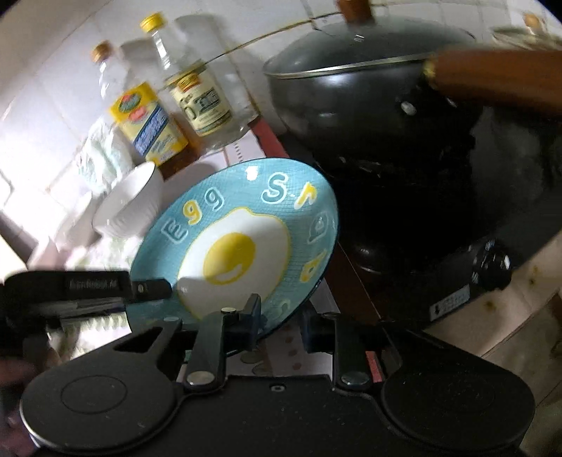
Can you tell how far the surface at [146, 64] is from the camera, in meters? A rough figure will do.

The depth is 0.30m.

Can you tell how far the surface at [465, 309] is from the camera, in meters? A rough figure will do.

The depth is 0.23m.

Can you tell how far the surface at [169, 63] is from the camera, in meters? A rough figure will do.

The depth is 0.28m.

